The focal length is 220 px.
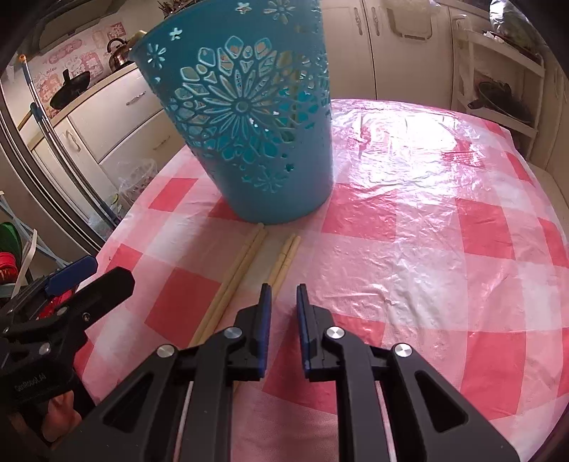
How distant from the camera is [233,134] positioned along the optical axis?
0.105 meters

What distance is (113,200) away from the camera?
2.450 feet

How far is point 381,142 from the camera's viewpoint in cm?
21.0

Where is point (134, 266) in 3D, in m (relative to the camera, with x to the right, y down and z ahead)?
(-0.150, 0.027, 0.179)

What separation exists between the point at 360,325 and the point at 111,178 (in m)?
1.266

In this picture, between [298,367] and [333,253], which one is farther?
[333,253]

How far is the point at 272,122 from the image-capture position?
0.104m

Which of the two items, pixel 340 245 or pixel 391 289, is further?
pixel 340 245

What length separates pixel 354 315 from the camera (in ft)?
0.377

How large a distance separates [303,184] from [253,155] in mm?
43

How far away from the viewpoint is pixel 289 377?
10.1 centimetres

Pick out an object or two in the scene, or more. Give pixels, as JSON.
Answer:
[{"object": "white shelf rack", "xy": [498, 89]}]

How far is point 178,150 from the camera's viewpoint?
4.053 feet

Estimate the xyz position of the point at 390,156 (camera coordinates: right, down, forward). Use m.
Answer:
(0.107, -0.083, 0.192)

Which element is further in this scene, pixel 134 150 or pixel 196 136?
pixel 134 150

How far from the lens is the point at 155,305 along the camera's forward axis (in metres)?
0.147

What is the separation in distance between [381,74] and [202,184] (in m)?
1.025

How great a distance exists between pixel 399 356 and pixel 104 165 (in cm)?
128.9
